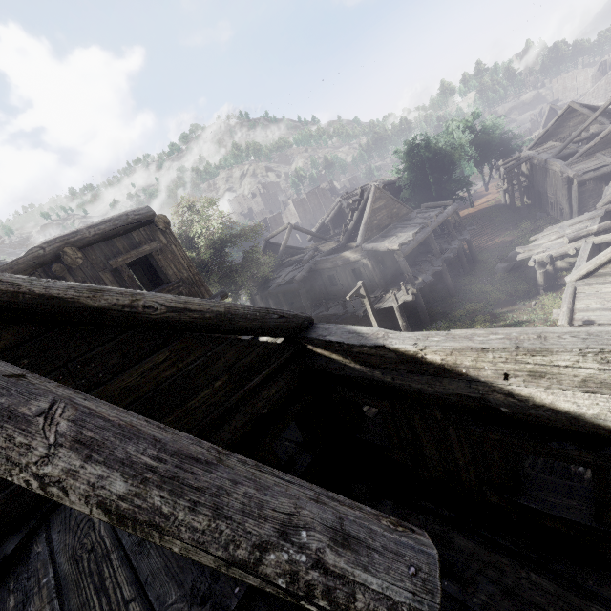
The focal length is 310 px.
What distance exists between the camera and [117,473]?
1.30 metres

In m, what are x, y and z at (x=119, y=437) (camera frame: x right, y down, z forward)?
(-0.84, 0.60, 1.39)

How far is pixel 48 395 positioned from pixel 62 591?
158 cm

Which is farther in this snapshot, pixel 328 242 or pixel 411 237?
pixel 328 242

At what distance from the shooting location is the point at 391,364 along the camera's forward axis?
380 centimetres

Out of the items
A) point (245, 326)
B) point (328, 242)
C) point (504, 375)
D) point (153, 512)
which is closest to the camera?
point (153, 512)

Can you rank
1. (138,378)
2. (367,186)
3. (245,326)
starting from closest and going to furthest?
1. (138,378)
2. (245,326)
3. (367,186)

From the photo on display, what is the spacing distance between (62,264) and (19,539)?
584 cm

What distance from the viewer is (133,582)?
1.83 m

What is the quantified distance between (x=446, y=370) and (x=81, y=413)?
3.18 metres

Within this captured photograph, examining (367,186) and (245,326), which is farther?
(367,186)

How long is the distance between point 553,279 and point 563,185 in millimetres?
12000

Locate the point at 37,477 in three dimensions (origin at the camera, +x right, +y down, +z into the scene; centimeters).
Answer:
(-113, 73, 129)

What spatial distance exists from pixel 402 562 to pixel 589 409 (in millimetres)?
2185

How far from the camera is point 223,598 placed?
1.50 meters

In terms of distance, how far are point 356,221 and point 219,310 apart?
20.2 meters

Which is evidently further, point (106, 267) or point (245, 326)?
point (106, 267)

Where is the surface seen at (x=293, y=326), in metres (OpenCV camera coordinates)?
(-0.18, 0.32, 4.70)

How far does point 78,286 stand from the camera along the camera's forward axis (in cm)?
303

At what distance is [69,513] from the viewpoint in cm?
266

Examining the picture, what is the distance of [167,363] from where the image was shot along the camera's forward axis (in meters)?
3.61

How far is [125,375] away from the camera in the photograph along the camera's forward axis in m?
3.33

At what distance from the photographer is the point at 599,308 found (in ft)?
38.1
